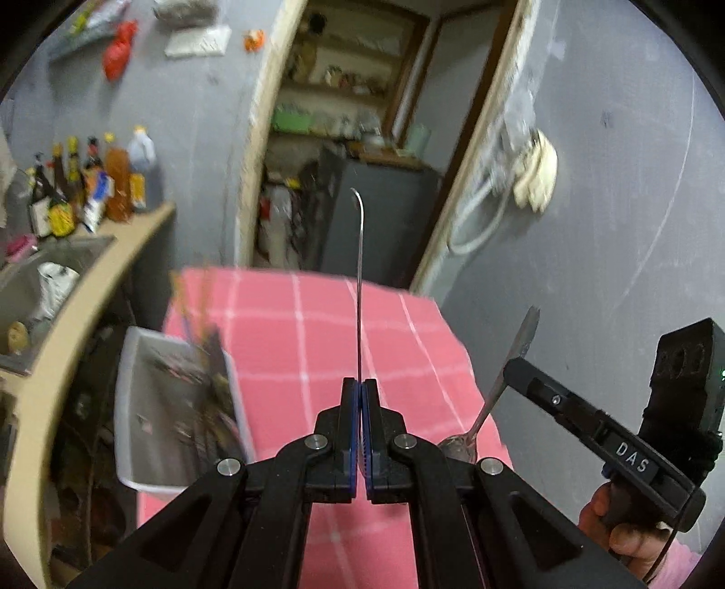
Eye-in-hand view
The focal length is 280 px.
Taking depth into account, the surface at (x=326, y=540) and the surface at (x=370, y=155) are 51.4 inches apart.
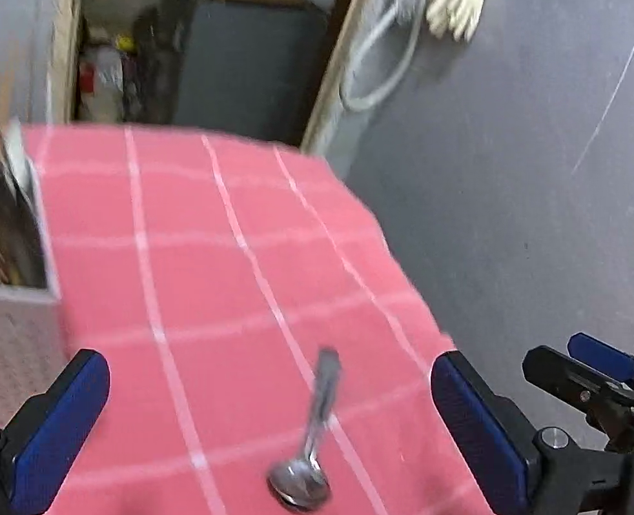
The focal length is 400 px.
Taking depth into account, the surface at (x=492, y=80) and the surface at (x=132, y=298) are 31.1 inches apart.
